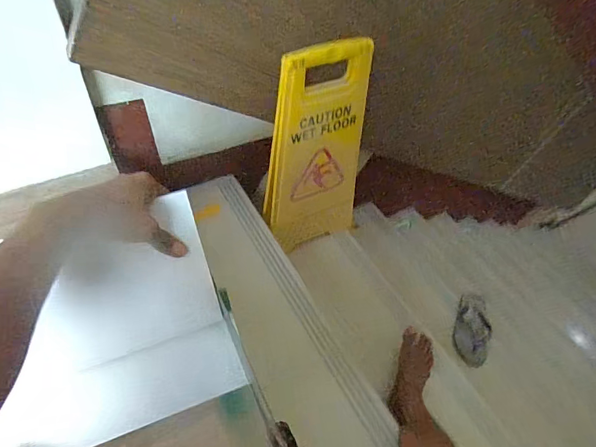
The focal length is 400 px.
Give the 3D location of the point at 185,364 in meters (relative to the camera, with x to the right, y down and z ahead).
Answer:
(-0.138, 0.172, 0.483)

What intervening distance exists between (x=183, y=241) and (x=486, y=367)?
108.1 centimetres

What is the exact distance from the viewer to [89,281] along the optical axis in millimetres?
406

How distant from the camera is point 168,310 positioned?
457 millimetres

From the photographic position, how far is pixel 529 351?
1113mm

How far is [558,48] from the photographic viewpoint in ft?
2.793

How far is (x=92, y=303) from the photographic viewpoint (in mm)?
421

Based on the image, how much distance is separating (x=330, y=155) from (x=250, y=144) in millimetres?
234

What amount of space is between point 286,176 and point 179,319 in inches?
21.88

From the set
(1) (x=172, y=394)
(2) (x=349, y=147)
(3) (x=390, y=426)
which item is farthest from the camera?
(2) (x=349, y=147)

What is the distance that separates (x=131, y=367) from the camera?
1.531 ft

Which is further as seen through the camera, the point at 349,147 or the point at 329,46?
the point at 349,147

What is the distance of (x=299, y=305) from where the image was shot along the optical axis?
2.880 ft

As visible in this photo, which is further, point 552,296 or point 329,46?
point 552,296

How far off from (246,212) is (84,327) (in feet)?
2.000

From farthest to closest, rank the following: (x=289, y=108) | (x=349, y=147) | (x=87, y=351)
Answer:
(x=349, y=147)
(x=289, y=108)
(x=87, y=351)

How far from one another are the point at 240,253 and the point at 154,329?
1.494 feet

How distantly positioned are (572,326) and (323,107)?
33.15 inches

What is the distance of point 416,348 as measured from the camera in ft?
3.175

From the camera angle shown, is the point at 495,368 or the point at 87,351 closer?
the point at 87,351

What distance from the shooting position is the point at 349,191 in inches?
44.92

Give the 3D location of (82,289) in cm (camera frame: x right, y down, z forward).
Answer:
(-22.2, 6.8, 40.9)

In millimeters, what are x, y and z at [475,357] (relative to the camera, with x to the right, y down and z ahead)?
(540, 407, 1206)
